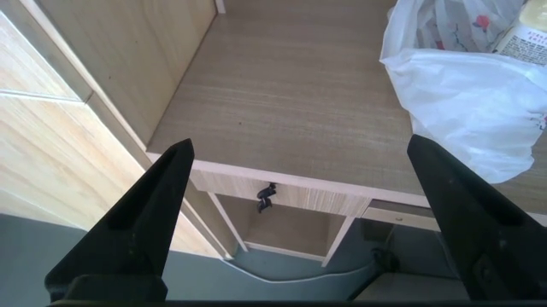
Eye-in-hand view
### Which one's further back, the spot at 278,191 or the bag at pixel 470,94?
spot at 278,191

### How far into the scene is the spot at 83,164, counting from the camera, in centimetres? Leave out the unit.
39.2

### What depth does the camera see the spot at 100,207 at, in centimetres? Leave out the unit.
57.2

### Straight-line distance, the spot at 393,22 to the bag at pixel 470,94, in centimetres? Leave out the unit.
14.3

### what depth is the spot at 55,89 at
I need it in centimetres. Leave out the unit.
25.9

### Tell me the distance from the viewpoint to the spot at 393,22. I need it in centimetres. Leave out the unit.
35.4

